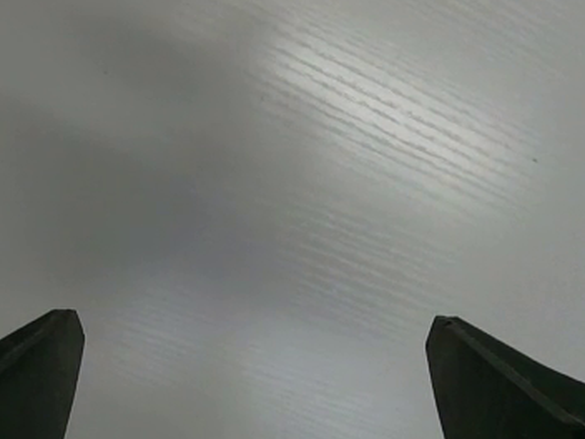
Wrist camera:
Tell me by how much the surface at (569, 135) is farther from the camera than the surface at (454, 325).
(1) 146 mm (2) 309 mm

1

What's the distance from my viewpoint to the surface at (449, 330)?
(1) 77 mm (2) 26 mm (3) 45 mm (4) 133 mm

4

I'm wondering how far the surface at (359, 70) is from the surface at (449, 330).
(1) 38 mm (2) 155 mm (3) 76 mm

2

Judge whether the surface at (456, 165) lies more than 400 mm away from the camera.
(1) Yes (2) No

2

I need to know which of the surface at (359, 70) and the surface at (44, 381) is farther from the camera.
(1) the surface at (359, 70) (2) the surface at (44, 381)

1

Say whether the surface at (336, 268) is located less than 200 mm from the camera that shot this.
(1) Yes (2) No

2

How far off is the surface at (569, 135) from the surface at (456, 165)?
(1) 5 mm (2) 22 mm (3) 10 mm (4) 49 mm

4

